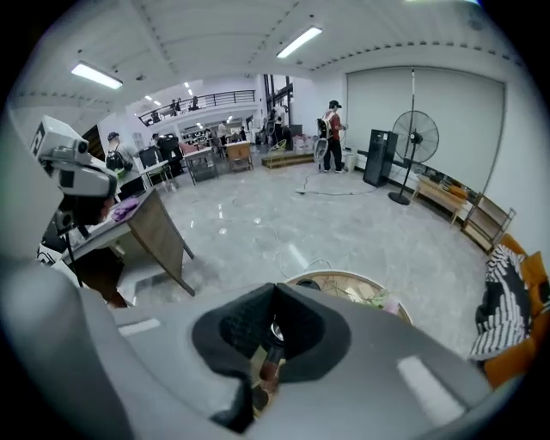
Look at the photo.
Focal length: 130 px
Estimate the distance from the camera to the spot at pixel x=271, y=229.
Roughly 1.45 meters.

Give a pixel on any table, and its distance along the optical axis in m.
x=348, y=286, 0.43 meters

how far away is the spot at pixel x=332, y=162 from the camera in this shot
About 3.05 meters from the camera.

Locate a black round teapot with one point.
I can't tell, because I don't see any black round teapot.

